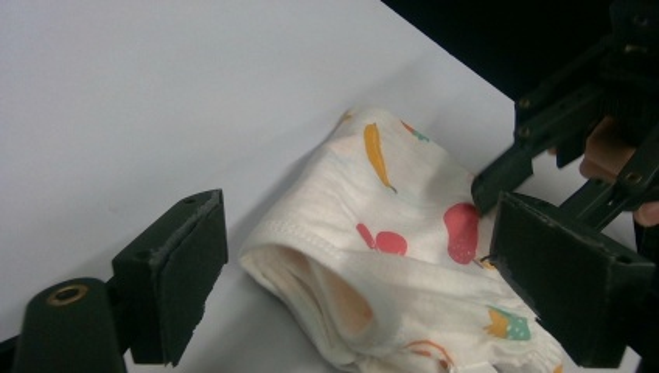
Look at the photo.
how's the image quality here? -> dim and a bit soft/grainy
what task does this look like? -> picking up or folding fabric
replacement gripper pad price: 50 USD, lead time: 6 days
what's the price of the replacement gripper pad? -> 50 USD
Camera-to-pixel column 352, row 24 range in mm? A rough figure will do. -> Roughly 329 mm from the viewpoint.
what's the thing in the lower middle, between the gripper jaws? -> It's a white cloth item with a colorful fruit and veg style print.
